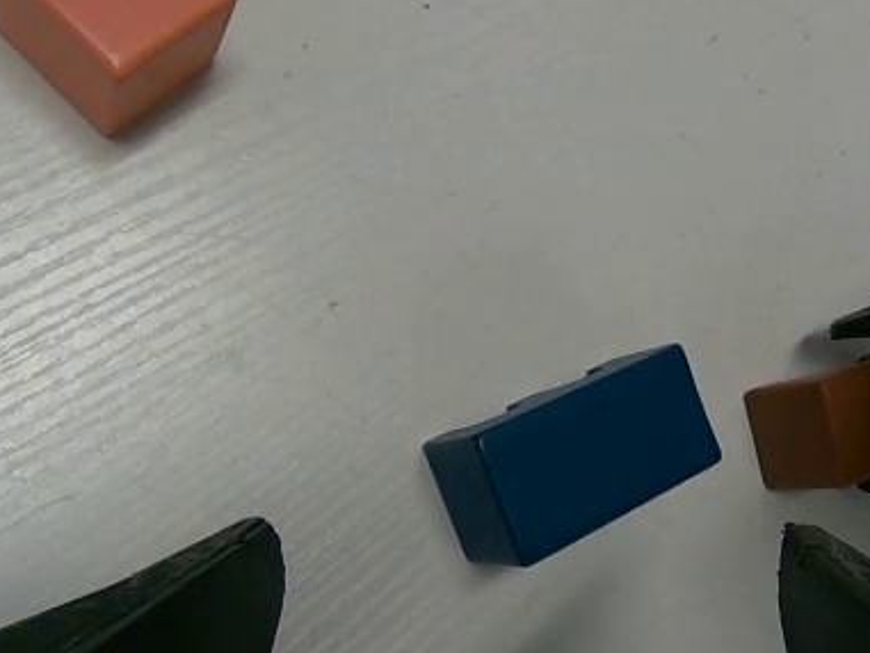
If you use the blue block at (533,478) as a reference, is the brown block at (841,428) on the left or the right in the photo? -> right
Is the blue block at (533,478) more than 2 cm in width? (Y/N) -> Y
